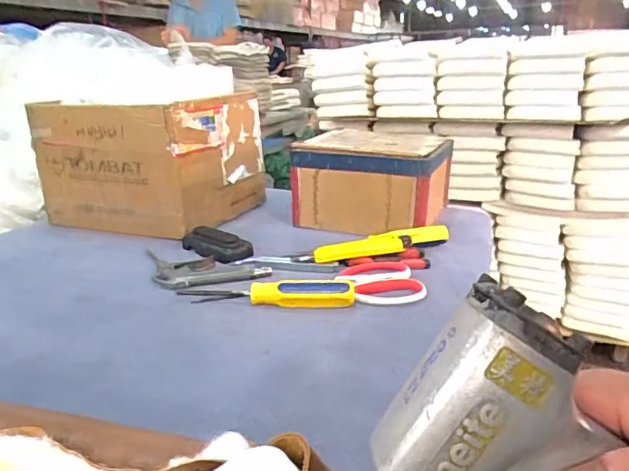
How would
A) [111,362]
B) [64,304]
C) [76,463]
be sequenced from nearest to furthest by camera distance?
[76,463], [111,362], [64,304]

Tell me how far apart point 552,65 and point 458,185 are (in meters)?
0.464

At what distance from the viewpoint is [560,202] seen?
1.676 meters

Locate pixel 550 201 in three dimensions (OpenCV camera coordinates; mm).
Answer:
(768, -110, 1695)

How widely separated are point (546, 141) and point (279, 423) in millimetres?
1497

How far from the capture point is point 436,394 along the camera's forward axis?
0.658 ft

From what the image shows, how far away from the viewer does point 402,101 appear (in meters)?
1.767

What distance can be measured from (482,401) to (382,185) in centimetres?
57.7

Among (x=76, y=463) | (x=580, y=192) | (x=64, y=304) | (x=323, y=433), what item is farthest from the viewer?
(x=580, y=192)

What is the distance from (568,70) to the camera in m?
1.539

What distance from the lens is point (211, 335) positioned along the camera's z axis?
515 mm

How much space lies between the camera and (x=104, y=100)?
74.40 inches

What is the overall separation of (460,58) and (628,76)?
47.7cm

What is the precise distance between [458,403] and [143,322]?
1.340 ft

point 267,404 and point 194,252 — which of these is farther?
point 194,252

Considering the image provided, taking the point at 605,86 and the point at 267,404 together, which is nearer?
the point at 267,404

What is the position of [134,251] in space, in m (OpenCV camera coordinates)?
(-0.249, 0.023, 0.719)

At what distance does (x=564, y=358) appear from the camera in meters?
0.195

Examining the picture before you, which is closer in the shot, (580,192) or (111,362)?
(111,362)

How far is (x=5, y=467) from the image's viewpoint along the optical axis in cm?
29.0

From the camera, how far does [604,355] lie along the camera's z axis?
1.887 metres

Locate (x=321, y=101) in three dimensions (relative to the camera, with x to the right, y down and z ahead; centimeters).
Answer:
(2.6, -48.6, 188.9)

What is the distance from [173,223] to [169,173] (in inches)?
2.86
